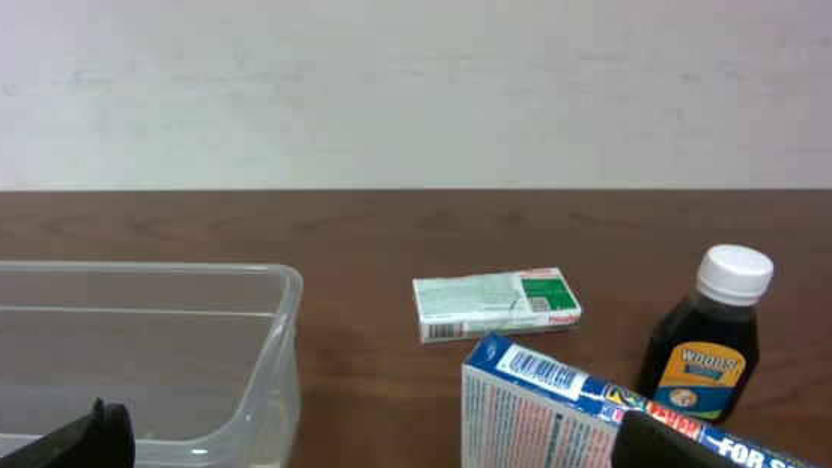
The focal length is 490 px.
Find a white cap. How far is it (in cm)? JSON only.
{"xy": [734, 271], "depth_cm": 24.2}
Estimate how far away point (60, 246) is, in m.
0.516
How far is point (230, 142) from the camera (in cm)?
58.3
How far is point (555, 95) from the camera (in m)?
0.535
